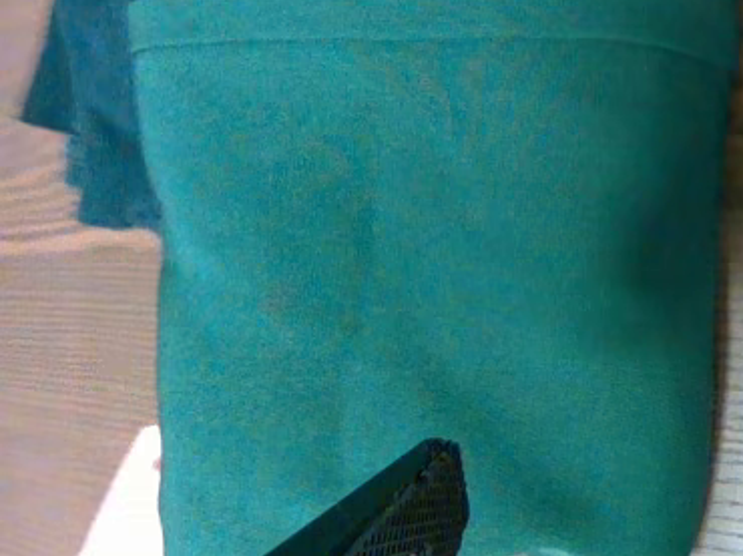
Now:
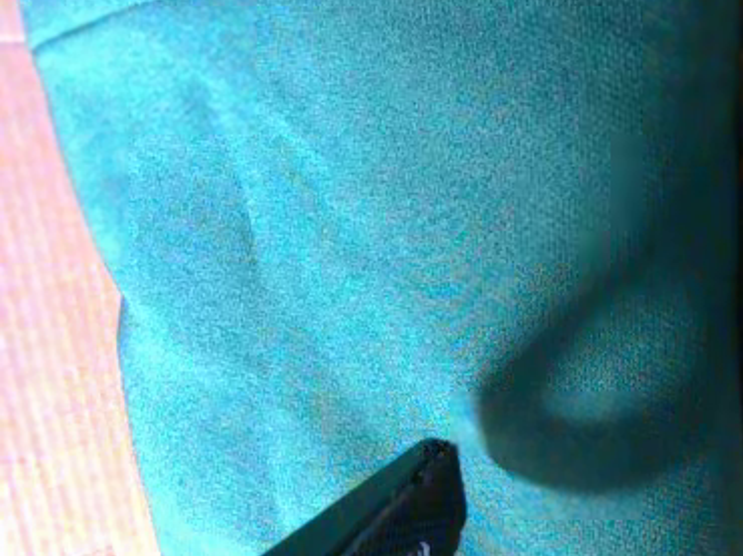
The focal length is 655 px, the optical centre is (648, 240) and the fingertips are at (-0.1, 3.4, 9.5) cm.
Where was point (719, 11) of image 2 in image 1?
[720, 113]
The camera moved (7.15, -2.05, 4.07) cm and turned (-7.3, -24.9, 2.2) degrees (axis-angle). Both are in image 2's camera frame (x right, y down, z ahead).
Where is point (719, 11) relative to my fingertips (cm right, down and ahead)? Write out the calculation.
Match in image 1: (720, 113)
Lens distortion: small
Without the rotation = (720, 113) rotated by (7.3, 24.9, -2.2) degrees = (1046, -16)
Disparity in x = 1046 - 719 = 327 px
Pixels from centre = 1046 - 648 = 398 px
Depth = (focal length * move right - pixels from centre * move ahead) / disparity = (655 * 7.15 - 398 * 4.07) / 327 = (4683.25 - 1619.86) / 327 = 3063.39 / 327 = 9.4 cm
Right of the camera = (x - centre x) * depth / focal length = (719 - 648) * 9.4 / 655 = 1.0 cm
Down from the camera = (y - centre y) * depth / focal length = (11 - 240) * 9.4 / 655 = -3.3 cm
Offset = (right, down, depth) - fingertips = (1.0, -3.3, 9.4) - (-0.1, 3.4, 9.5) = (1.1, -6.7, -0.1) cm
Between the fingers? no
